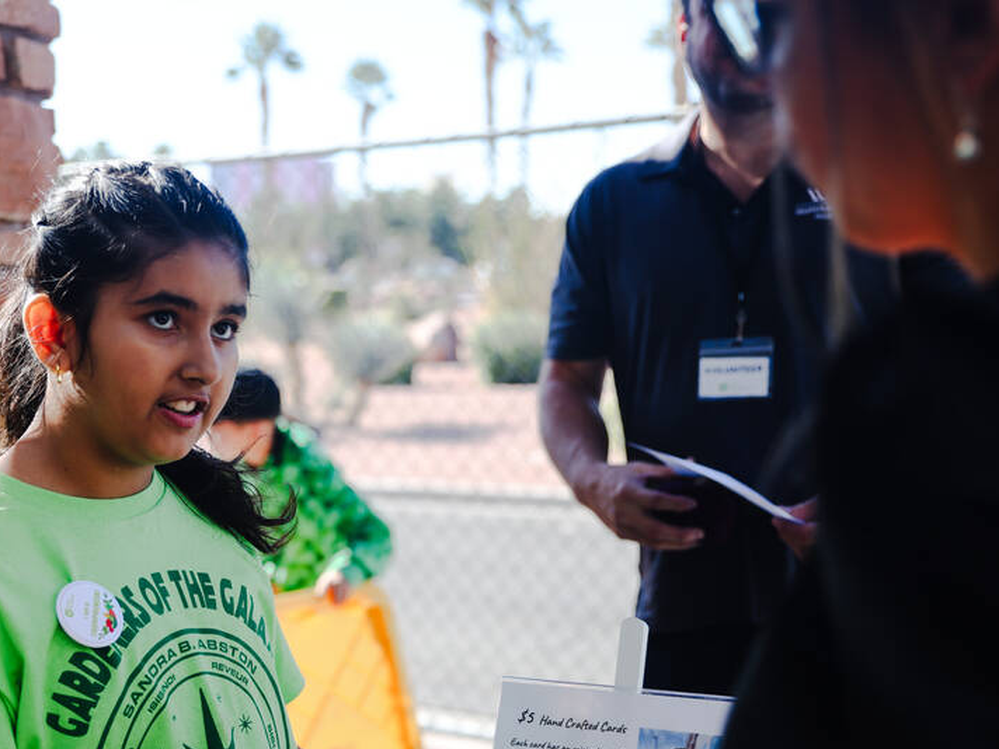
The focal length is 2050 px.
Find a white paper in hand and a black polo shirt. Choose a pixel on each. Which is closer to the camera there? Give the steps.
White paper in hand: pixel (720, 481), depth: about 237.7 cm
Black polo shirt: pixel (654, 334), depth: about 264.1 cm
Comparison: 237.7 < 264.1
Closer to the camera: white paper in hand
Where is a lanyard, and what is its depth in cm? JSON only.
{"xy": [728, 243], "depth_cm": 259.7}
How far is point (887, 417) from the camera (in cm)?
117.2
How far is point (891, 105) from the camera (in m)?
1.216
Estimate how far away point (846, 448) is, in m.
1.184
